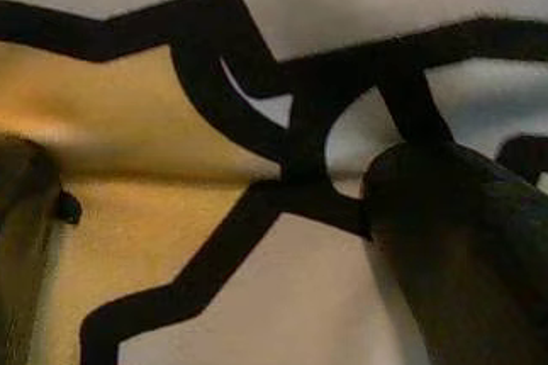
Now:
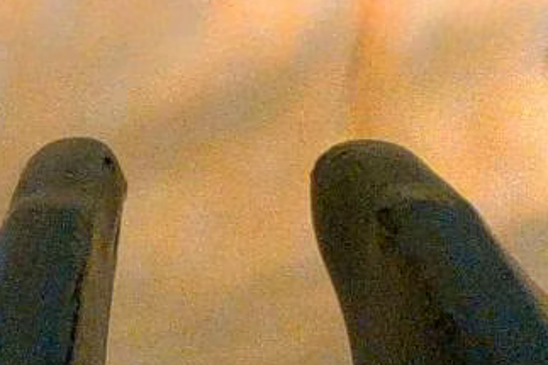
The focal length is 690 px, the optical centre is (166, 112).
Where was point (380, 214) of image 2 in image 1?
on the gripper
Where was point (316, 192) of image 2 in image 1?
on the gripper
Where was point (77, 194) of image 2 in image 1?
on the gripper
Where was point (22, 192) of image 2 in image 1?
on the gripper
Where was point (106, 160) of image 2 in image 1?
on the gripper
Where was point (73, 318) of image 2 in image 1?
on the gripper
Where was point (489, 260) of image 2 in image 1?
on the gripper
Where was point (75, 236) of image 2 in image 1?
on the gripper
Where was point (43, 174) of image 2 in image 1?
on the gripper
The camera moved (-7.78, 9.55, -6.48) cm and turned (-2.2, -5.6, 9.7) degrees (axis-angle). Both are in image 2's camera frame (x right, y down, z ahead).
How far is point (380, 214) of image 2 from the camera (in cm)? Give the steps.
In image 1: it moves with the camera, so can't triangulate
Estimated depth ~ 7.8 cm
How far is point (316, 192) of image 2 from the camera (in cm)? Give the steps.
In image 1: it moves with the camera, so can't triangulate
Estimated depth ~ 10.5 cm
